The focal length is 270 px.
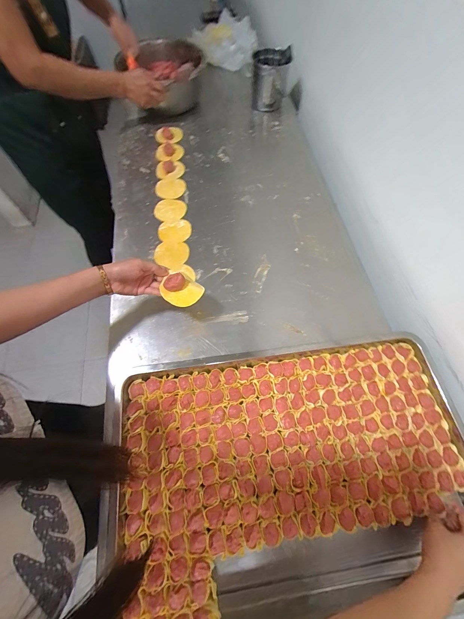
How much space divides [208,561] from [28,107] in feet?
3.63

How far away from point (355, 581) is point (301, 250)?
61.4cm

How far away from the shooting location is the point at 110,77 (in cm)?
74.5

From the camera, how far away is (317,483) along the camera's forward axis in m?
0.43

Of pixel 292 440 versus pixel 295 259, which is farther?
pixel 295 259

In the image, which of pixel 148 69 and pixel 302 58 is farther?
pixel 302 58

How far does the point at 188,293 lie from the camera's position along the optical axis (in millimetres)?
500

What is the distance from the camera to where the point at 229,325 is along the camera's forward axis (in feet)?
1.91

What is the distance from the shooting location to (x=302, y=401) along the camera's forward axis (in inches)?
18.95

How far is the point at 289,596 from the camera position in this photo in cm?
38.8

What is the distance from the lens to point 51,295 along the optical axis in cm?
41.4

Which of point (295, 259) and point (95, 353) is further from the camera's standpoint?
point (95, 353)

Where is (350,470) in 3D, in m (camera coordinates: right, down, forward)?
(0.194, 0.263, 0.436)

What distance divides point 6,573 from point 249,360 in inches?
15.44

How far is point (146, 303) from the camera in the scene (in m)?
0.59

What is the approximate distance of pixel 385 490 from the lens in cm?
42.1

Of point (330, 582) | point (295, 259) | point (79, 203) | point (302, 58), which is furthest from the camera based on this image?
point (79, 203)

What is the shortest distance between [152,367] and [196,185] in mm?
532

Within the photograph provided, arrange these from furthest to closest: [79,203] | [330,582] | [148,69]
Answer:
1. [79,203]
2. [148,69]
3. [330,582]

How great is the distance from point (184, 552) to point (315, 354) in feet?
1.24

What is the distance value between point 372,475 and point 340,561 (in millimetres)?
136

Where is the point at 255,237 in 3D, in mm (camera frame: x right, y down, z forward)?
(61, -185, 682)

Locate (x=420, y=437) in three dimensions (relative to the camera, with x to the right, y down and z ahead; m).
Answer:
(0.321, 0.218, 0.456)
